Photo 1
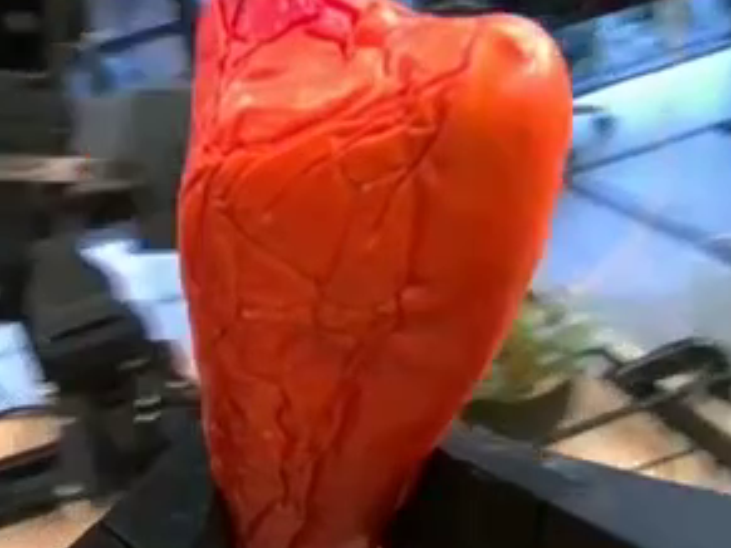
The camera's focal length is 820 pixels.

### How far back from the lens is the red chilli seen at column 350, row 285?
7 cm

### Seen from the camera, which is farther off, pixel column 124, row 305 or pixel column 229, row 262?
Pixel column 124, row 305

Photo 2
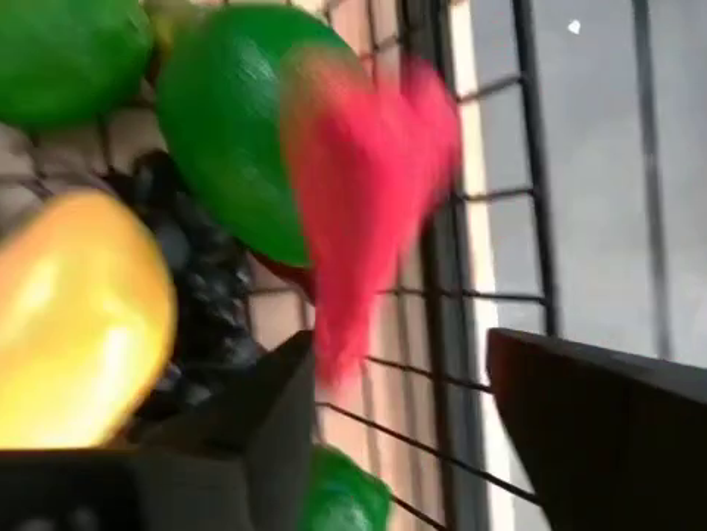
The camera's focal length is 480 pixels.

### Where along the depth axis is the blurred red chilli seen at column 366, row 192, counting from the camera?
9 cm

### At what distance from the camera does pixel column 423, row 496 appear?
23 cm

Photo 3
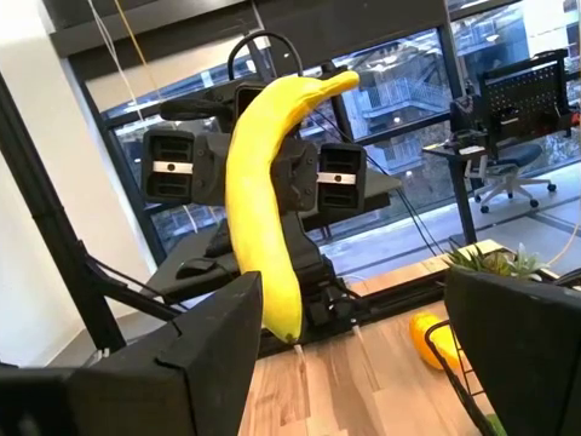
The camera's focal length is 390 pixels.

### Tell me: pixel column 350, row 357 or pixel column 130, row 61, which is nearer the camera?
Pixel column 350, row 357

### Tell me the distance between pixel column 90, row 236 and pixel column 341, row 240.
218 cm

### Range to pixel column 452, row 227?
321 cm

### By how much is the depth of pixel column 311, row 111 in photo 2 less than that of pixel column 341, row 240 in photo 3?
367 cm

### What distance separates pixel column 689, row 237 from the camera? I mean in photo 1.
279 cm

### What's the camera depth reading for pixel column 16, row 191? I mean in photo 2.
17 cm

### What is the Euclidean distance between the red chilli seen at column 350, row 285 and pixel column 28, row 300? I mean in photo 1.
55 cm

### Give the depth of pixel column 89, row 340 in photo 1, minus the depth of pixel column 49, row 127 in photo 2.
43 cm

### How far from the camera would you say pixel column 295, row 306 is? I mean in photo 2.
20 cm

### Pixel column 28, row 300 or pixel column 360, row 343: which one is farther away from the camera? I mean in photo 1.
Pixel column 28, row 300

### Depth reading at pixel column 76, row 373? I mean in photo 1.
59 cm

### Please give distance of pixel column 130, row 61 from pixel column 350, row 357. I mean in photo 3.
346 cm

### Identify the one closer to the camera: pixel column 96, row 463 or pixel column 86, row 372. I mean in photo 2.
Pixel column 96, row 463

